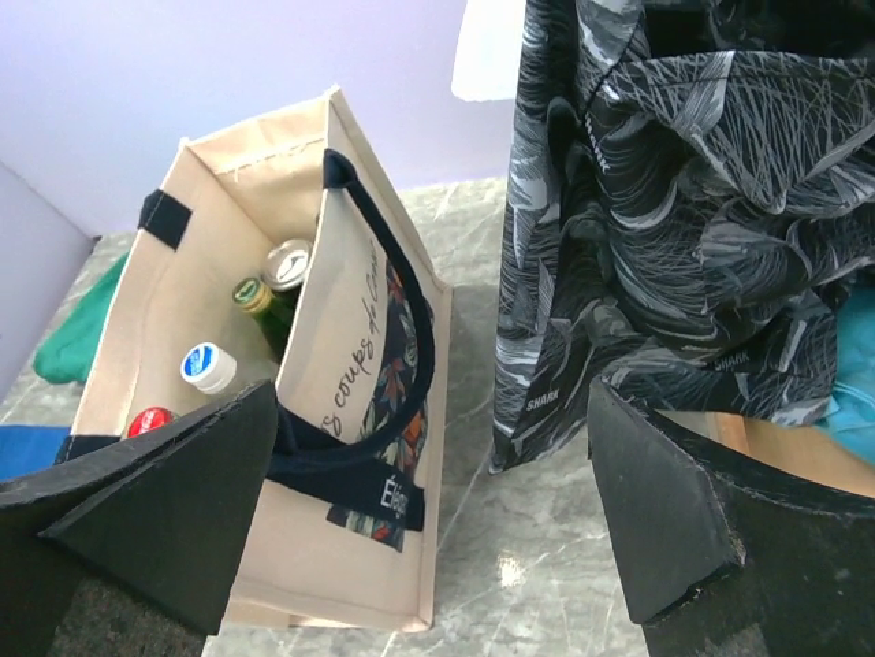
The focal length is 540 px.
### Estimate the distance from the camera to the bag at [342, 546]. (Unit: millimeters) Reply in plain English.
The bag at [342, 546] sits about 349 millimeters away.

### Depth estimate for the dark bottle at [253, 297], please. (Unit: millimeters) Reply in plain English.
Roughly 417 millimeters.

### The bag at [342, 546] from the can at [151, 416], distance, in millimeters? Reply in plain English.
approx 144 millimeters

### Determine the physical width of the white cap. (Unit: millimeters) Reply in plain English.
roughly 35 millimeters

